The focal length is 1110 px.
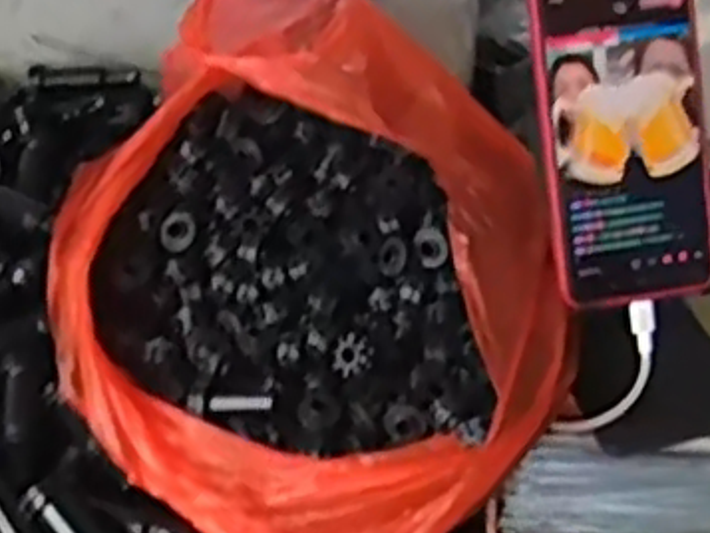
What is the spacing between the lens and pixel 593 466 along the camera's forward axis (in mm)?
519

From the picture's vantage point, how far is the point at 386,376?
0.51m

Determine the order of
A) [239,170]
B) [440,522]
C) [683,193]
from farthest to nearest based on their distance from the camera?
[239,170] → [683,193] → [440,522]

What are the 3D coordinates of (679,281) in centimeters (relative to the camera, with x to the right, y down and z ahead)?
(15.3, 0.7, 51.6)

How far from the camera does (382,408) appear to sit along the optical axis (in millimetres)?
495

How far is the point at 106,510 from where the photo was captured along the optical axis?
0.51m

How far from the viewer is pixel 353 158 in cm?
56.7

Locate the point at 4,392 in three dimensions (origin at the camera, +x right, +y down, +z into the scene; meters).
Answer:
(-0.164, 0.059, 0.547)

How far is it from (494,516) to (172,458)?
5.73 inches

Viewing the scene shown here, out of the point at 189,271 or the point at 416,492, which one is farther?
the point at 189,271

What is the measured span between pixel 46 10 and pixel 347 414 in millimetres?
380

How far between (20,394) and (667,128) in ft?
1.07

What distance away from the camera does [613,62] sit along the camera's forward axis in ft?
1.63

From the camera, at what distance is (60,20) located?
0.74m

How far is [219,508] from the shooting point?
0.48m

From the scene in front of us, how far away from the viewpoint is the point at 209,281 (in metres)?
0.54

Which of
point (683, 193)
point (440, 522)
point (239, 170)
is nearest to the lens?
point (440, 522)

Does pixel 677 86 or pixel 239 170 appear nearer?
pixel 677 86

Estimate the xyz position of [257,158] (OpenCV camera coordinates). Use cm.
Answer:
(-4.9, -5.5, 57.3)

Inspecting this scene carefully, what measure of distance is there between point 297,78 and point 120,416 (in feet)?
0.56

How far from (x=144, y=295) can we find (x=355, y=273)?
99 millimetres

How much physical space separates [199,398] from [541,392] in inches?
5.89

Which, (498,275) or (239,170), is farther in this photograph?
(239,170)
